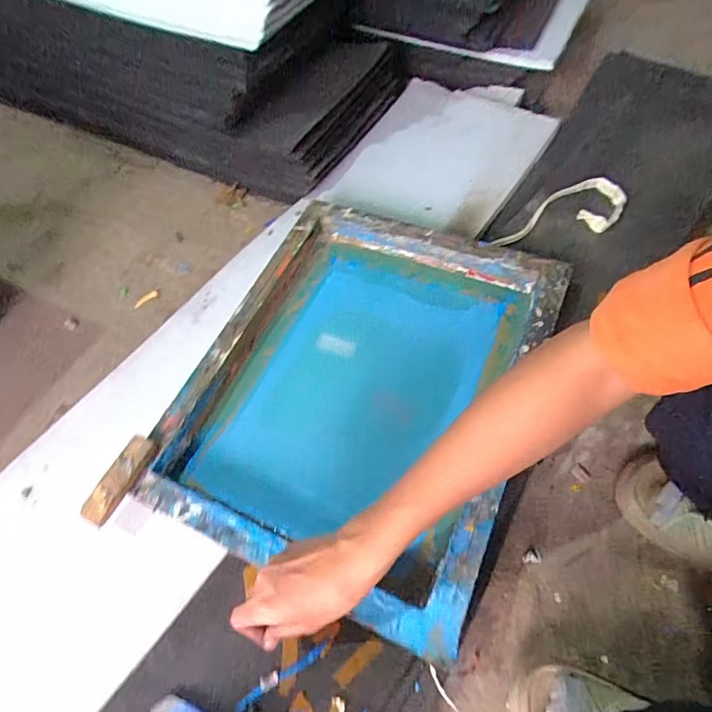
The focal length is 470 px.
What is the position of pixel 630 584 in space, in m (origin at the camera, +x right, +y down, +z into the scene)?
(0.290, 0.243, 0.497)

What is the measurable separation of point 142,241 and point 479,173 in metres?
0.63

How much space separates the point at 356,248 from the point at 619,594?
51.5 centimetres

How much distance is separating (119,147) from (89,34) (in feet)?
0.56

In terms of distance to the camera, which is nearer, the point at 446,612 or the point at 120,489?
the point at 446,612

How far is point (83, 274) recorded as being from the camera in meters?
0.74

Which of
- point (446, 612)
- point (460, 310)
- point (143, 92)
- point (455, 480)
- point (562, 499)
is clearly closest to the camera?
point (455, 480)

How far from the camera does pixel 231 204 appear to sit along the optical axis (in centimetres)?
79.7

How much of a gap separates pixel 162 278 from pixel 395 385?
415 millimetres

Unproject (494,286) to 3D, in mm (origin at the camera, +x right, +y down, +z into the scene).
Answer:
(179, -89, 621)

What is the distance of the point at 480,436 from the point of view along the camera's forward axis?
1.034 feet

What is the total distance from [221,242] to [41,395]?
35.9 centimetres

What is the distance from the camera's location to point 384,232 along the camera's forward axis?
640 millimetres

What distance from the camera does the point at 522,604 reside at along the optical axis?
48.4 centimetres

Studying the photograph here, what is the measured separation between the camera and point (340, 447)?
0.52 metres

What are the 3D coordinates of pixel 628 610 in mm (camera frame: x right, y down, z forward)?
(282, 264, 484)

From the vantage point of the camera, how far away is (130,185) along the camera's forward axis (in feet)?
2.75

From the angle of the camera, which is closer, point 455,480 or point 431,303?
point 455,480

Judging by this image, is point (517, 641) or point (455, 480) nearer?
point (455, 480)

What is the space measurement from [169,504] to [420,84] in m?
0.76

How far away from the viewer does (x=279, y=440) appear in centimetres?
52.6

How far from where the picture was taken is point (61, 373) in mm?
666

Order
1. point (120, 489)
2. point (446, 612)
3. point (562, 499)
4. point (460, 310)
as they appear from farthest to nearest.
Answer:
point (460, 310)
point (562, 499)
point (120, 489)
point (446, 612)
